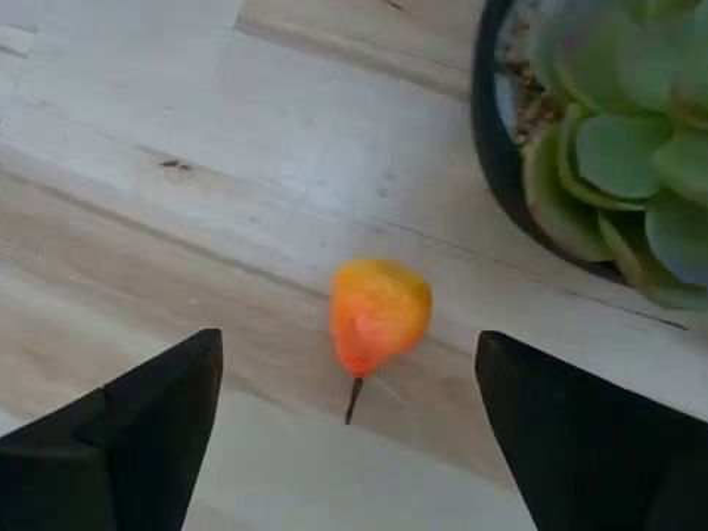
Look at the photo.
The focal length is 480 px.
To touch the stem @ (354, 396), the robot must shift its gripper 0 cm to the right, 4 cm down and 4 cm forward.
